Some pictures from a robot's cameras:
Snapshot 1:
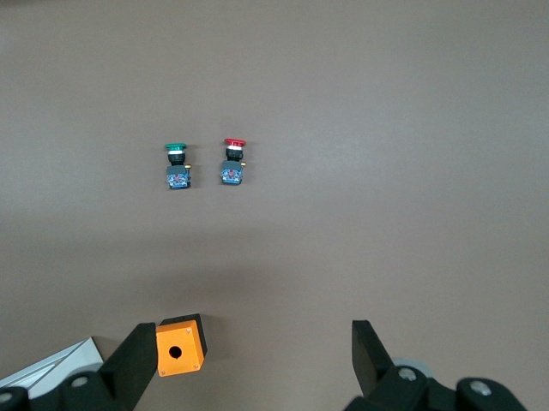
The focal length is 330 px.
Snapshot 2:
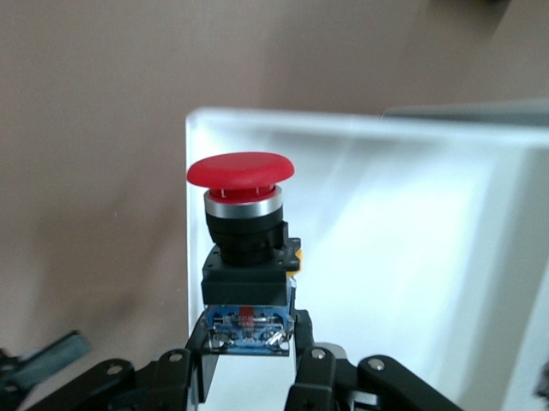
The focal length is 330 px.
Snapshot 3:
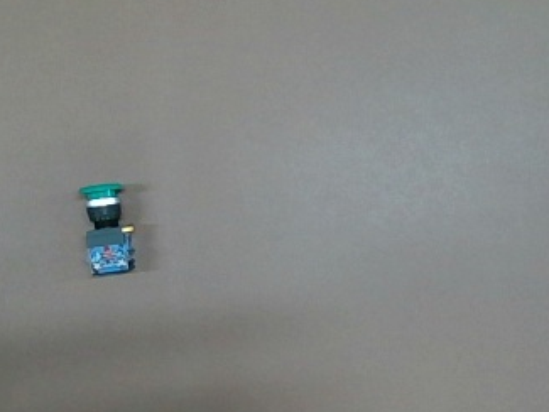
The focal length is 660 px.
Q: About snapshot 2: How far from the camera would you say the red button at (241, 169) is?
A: Approximately 12 cm.
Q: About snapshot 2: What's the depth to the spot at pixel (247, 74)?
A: Approximately 32 cm.
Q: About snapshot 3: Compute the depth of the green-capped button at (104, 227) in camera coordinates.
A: It's 58 cm away.
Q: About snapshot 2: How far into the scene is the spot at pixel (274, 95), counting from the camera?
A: Depth: 33 cm.
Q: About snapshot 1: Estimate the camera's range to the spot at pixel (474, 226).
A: 61 cm.
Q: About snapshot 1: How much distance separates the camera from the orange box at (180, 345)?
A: That's 57 cm.
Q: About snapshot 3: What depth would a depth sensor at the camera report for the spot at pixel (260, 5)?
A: About 60 cm from the camera.
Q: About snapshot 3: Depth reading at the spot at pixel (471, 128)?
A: 59 cm or so.
